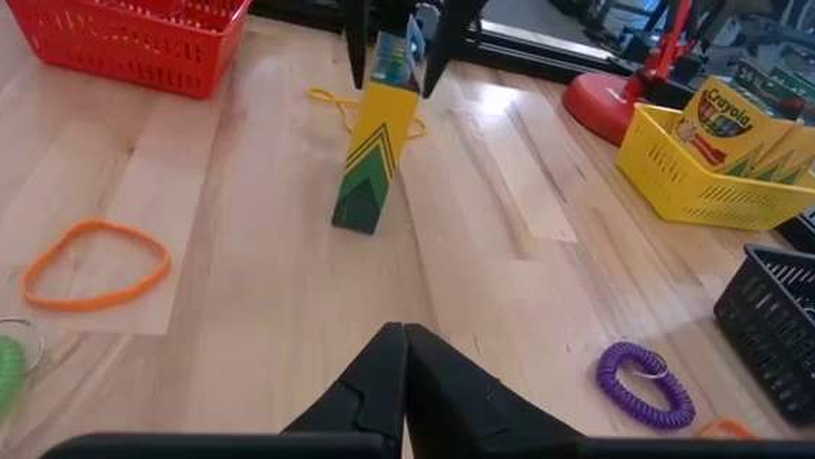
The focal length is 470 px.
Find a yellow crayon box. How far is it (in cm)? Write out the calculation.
Location: (728, 129)
Edge pixels: (691, 102), (764, 155)
Size in pixels = √((764 − 691)² + (155 − 102)²) = 90 px
Actual size ≈ 7.4 cm
Depth = focal length × actual size ÷ size in pixels = 470 × 7.4 ÷ 90 = 38.6 cm
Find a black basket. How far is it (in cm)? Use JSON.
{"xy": [778, 286], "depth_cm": 27.4}
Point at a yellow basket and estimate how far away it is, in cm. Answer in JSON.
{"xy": [699, 195], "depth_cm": 37.8}
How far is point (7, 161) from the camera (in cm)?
26.3
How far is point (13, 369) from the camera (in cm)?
18.0
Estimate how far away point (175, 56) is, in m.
0.328
